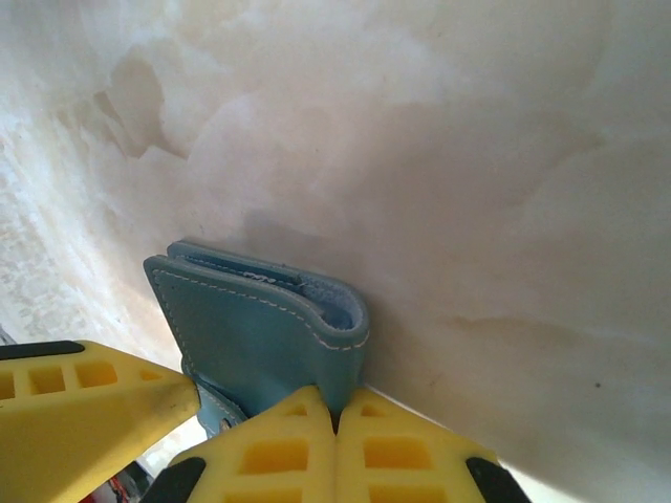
Estimate depth: the point at (x=476, y=304). Answer: around 7.3 cm
Estimate the extra distance from the camera to the point at (x=120, y=140) compared with the point at (x=280, y=306). Answer: around 4.4 cm
Which of the point at (x=415, y=190) and the point at (x=250, y=386) is at the front, depth-wise? Answer: the point at (x=415, y=190)
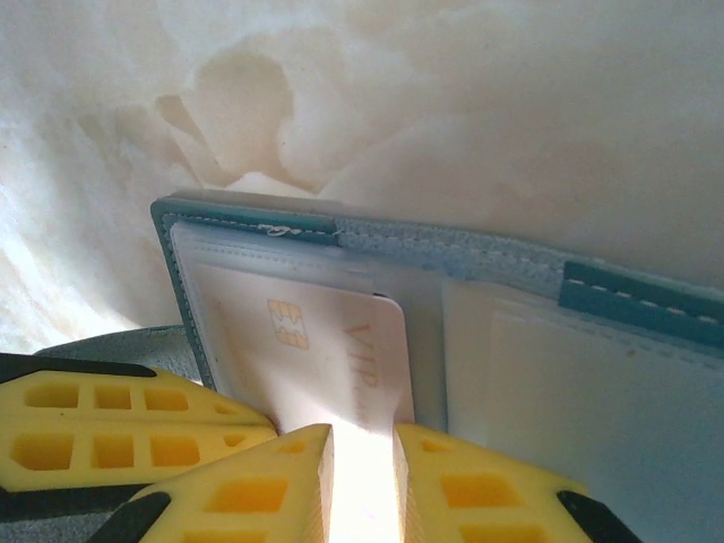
Estimate depth: the point at (x=595, y=164). Answer: around 6.0 cm
Estimate the extra distance from the camera to the point at (x=365, y=175) compared with the point at (x=612, y=523). Answer: around 2.5 cm
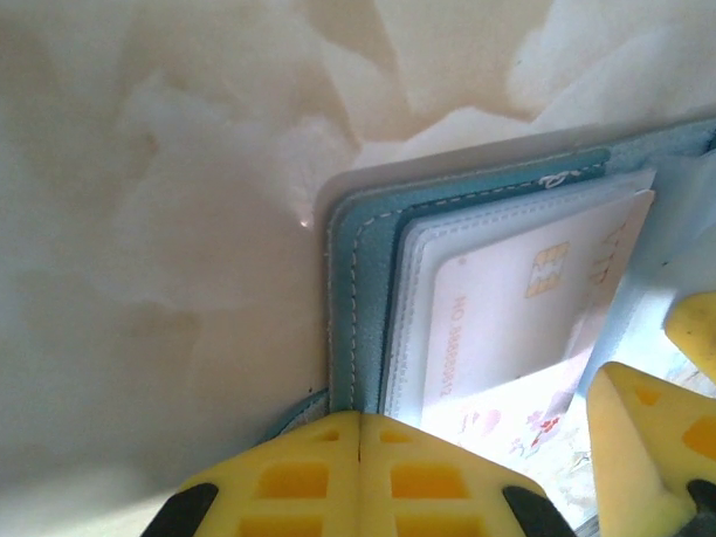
Estimate depth: the point at (x=273, y=229). Answer: around 6.5 cm
